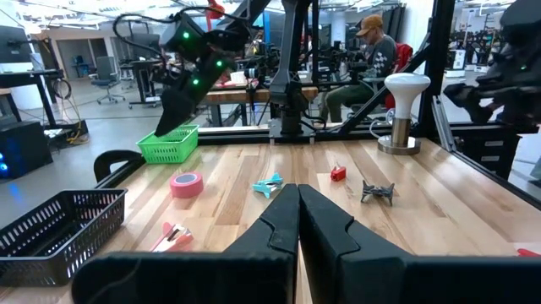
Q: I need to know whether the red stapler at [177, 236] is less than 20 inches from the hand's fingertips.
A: Yep
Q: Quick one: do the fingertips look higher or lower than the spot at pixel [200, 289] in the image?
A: Higher
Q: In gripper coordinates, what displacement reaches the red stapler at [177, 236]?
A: Left 5.8 inches / down 7.4 inches / forward 9.1 inches
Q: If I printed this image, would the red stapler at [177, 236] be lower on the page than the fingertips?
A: Yep
